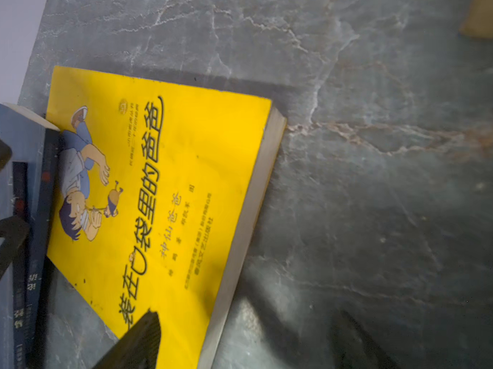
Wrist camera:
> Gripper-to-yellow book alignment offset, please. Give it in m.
0.041 meters to the left, 0.044 meters up
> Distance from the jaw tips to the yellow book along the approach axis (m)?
0.066 meters
